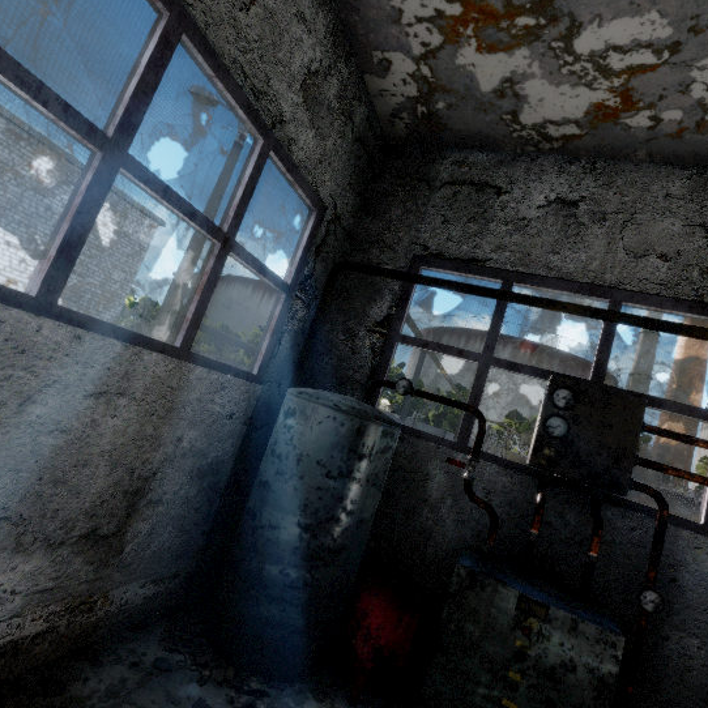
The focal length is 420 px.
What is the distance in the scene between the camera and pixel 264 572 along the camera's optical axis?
4.19 m

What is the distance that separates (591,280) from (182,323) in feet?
15.7

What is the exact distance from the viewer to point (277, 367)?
544 cm

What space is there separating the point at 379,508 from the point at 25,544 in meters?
3.59

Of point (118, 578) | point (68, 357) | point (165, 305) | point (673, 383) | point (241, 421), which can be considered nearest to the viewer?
point (68, 357)

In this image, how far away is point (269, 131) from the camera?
13.9 feet

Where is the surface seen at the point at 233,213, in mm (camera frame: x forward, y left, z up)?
(4091, 1184, 1384)

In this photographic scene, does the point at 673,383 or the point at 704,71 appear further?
the point at 673,383

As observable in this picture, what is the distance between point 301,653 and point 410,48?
6.68 meters

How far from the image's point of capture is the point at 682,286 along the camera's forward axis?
483cm

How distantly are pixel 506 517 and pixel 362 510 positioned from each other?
1752 mm

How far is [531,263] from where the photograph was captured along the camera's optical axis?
5.48m

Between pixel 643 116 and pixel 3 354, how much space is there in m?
6.50

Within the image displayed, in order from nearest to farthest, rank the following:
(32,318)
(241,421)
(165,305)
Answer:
(32,318)
(241,421)
(165,305)

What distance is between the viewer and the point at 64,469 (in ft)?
10.4

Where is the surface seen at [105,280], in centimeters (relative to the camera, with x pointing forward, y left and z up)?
(2783, 1645, 492)

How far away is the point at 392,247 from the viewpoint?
621cm

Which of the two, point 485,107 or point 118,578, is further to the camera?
point 485,107

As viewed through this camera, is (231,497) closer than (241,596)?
No

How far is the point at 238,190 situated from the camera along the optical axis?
4.15 metres

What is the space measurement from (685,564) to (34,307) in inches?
242

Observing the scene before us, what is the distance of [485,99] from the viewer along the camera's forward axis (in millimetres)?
5209

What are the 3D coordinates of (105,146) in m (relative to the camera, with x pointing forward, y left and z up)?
(2.85, 1.70, 1.42)
